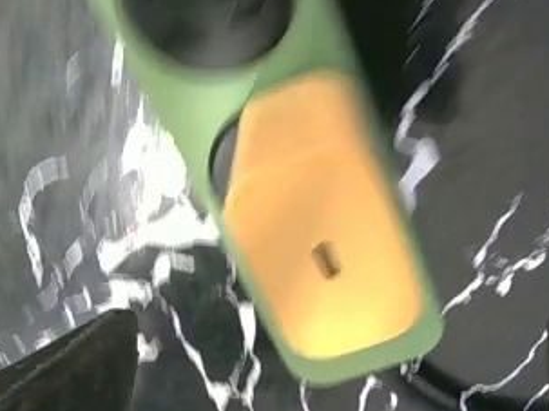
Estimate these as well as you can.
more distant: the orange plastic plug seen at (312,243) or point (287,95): point (287,95)
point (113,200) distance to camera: 0.208 metres
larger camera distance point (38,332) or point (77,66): point (38,332)
